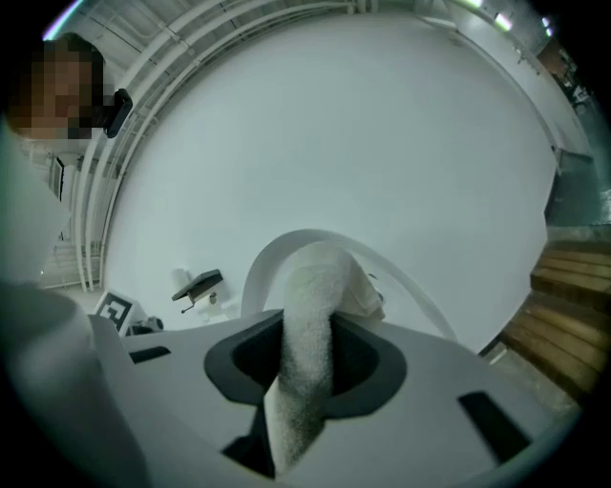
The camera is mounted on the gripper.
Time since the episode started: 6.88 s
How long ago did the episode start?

The episode started 6.88 seconds ago.

Is it the case that the cloth at (x=313, y=295) is closer to the camera than point (x=244, y=199)? Reply YES or NO.

YES.

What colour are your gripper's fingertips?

Black.

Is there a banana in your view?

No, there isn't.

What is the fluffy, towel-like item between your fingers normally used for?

Wiping or drying things.

i need the depth for point (x=327, y=183)
In cm, please. Just the number.

44.5

